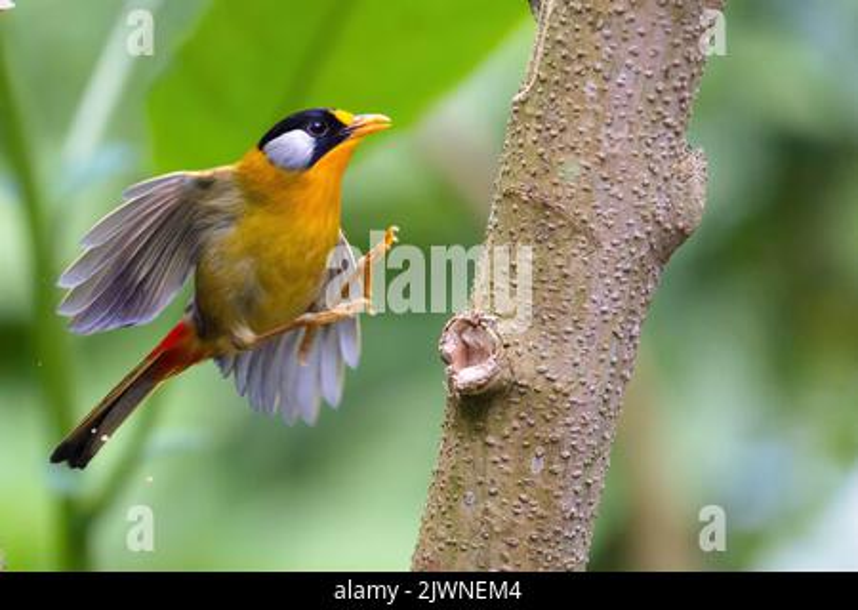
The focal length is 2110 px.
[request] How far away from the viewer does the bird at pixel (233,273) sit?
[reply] approximately 71.9 cm
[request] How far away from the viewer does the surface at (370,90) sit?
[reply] approximately 84.8 cm
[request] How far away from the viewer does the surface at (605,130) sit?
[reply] approximately 63.7 cm
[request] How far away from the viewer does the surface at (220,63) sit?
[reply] approximately 83.1 cm
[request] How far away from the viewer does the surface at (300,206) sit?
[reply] approximately 71.3 cm
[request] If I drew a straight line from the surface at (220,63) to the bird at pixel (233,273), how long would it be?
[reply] approximately 14.1 cm
